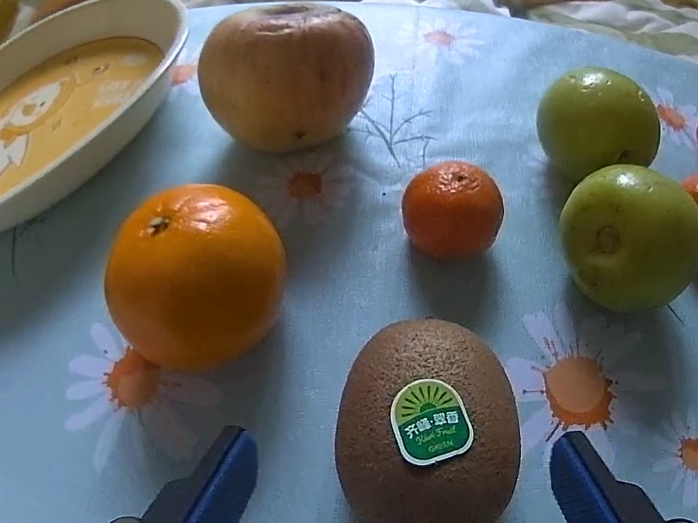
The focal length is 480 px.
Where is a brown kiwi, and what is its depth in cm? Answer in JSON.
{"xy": [445, 501], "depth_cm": 10.5}
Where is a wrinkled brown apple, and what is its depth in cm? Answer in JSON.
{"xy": [282, 73], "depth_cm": 14.9}
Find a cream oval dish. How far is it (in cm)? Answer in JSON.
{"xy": [37, 118], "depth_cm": 20.1}
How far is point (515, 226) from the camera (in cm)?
18.6
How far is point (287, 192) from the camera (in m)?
0.187
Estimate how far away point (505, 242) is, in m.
0.182
